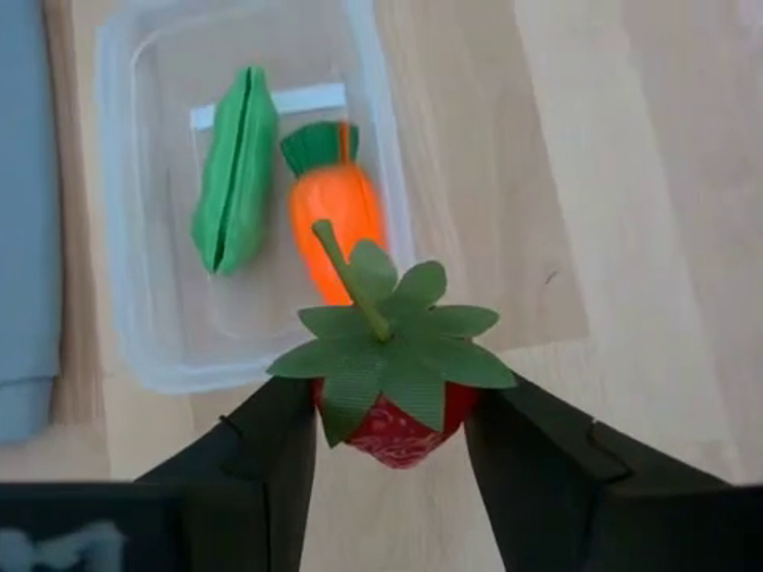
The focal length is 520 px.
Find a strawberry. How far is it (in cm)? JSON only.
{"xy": [398, 367], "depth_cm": 9.0}
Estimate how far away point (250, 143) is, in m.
0.23
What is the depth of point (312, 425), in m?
0.09
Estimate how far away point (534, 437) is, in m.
0.07
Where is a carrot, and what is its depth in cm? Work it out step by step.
Pixel: (331, 193)
Edges: (293, 223), (377, 202)
Apparent span = sqrt((377 - 293)^2 + (223 - 202)^2) = 87 px
Physical span: about 3.7 cm
Distance = focal length * physical span / apparent span = 520 * 3.7 / 87 = 22.1 cm
